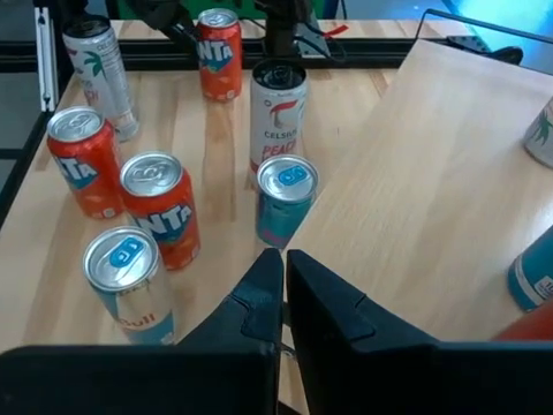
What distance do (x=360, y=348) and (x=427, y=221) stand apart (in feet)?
0.787

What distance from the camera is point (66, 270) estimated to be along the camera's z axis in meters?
0.389

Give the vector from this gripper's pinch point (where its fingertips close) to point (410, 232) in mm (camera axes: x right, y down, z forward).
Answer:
(90, 0, 160)

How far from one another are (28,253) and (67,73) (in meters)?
0.339

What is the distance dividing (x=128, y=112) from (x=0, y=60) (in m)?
0.334

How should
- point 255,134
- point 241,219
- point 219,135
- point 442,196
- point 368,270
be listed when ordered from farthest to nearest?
1. point 219,135
2. point 241,219
3. point 255,134
4. point 442,196
5. point 368,270

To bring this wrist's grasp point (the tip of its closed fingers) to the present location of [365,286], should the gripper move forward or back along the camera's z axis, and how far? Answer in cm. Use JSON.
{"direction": "forward", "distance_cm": 13.1}

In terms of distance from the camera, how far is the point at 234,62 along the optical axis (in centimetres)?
53.9

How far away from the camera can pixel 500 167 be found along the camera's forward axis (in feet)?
1.043

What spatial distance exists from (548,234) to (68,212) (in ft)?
1.504

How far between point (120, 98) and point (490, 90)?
1.402 ft

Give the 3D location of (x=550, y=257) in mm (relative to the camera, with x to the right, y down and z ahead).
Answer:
(149, 27, 211)

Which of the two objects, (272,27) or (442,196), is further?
(272,27)

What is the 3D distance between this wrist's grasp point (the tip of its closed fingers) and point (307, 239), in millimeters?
151

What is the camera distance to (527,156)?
32.9 cm

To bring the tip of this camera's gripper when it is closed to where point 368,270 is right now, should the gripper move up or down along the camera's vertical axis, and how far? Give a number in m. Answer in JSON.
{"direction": "down", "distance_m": 0.023}

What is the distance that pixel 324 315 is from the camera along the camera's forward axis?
0.228ft

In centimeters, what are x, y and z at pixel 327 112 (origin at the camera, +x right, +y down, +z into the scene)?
(7.9, -14.8, 58.9)

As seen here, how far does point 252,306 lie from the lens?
0.231 ft

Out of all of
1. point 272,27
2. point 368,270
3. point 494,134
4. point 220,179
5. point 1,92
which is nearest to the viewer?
point 368,270

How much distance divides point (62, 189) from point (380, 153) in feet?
1.256

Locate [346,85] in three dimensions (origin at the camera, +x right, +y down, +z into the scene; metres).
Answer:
(0.116, -0.206, 0.638)

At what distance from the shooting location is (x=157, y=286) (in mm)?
267

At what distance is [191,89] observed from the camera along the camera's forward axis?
1.994 ft

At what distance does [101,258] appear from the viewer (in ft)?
0.830

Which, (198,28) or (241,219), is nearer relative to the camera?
(241,219)

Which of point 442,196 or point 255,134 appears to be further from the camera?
point 255,134
